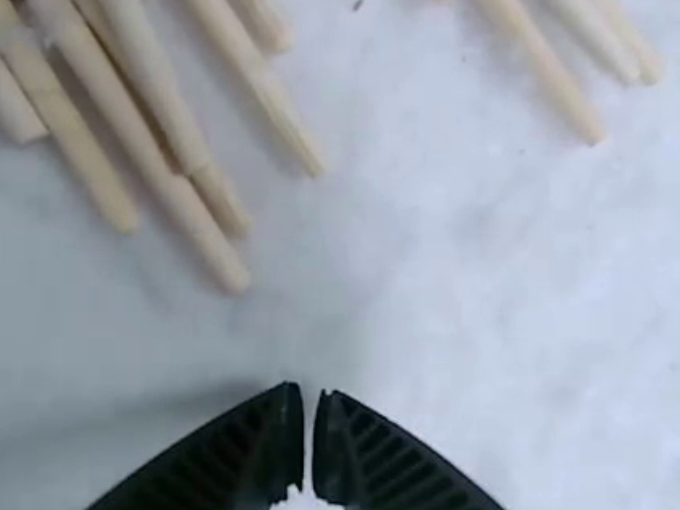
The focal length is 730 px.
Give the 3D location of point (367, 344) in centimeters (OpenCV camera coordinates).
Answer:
(0.5, 1.6, 13.0)

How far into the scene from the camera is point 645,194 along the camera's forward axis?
0.14 metres

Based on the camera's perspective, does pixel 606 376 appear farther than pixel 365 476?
Yes

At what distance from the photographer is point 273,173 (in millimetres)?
126

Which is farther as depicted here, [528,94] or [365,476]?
[528,94]

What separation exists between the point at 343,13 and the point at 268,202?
0.113 feet

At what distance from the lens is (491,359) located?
0.440 feet

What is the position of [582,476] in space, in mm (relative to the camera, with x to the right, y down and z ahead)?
(46, 42, 138)

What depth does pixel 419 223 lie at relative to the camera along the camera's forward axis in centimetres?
13.1

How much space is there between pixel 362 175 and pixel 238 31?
0.03 meters

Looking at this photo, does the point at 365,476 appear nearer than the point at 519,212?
Yes

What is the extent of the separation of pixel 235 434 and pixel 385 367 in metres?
0.03

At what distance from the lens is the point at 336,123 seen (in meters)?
0.13

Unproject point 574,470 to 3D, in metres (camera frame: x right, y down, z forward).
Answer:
(0.045, 0.041, 0.138)

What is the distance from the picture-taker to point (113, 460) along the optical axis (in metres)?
0.12

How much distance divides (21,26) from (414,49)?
0.06 meters

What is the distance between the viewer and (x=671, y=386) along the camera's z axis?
0.460 ft

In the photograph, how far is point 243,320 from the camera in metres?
0.13

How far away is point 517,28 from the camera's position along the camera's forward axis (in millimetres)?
129

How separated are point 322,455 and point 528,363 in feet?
0.15

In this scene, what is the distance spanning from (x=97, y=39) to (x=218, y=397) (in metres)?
0.06
